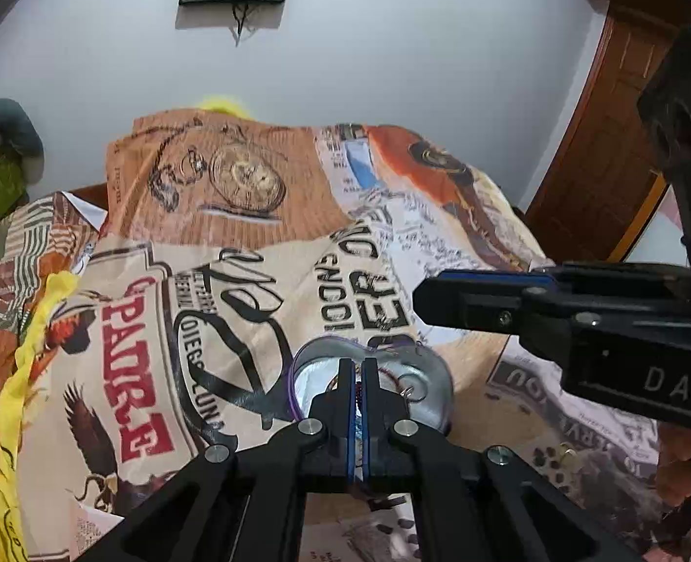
nearest pick (the point at column 321, row 544, the heart-shaped dish at column 428, row 367): point at column 321, row 544
nearest pick (the point at column 431, row 414, the point at column 476, row 84): point at column 431, row 414
nearest pick (the point at column 146, row 420, the point at column 482, row 74): point at column 146, row 420
nearest pick (the point at column 137, row 214, the point at column 502, row 162): point at column 137, row 214
the heart-shaped dish at column 428, row 367 to the point at column 321, row 544 dist (inches): 5.1
